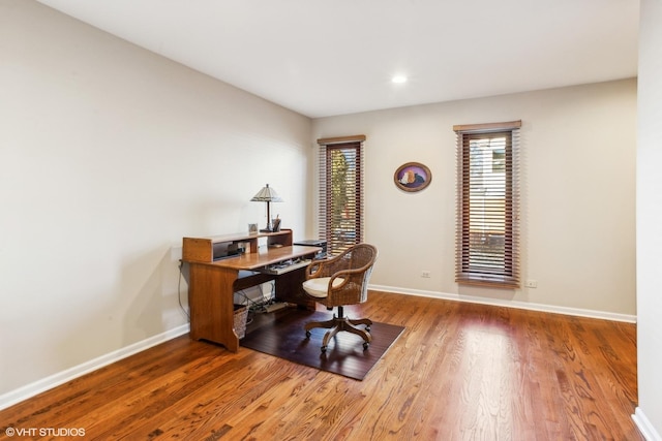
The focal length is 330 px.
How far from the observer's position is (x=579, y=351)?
114 inches

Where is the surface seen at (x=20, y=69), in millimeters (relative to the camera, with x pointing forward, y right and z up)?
(2158, -2055, 999)

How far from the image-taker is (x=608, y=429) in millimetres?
1896

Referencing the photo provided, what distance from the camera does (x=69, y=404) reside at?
2.13 meters

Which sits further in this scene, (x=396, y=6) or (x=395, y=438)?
(x=396, y=6)

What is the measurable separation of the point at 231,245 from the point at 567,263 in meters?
3.90

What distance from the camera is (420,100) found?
4.38 meters

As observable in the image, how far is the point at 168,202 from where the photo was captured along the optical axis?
313 cm

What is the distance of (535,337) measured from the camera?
10.5ft

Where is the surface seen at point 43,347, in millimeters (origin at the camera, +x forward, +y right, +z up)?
(2297, -2020, -895)

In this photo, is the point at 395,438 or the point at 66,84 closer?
the point at 395,438

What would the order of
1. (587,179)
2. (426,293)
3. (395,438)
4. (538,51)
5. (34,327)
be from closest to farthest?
(395,438) → (34,327) → (538,51) → (587,179) → (426,293)

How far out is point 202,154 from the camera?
11.4 feet

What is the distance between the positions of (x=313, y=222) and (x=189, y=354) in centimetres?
296

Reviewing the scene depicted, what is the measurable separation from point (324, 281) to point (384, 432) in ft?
5.17

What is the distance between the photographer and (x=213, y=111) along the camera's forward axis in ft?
11.7

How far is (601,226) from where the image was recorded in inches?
146

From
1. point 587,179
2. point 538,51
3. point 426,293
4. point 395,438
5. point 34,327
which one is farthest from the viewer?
point 426,293

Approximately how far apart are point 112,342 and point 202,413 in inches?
47.9

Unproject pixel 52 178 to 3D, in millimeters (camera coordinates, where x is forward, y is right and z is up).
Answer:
(2324, -1985, 302)

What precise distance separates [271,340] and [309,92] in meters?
2.92

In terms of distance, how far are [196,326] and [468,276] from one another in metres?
3.35
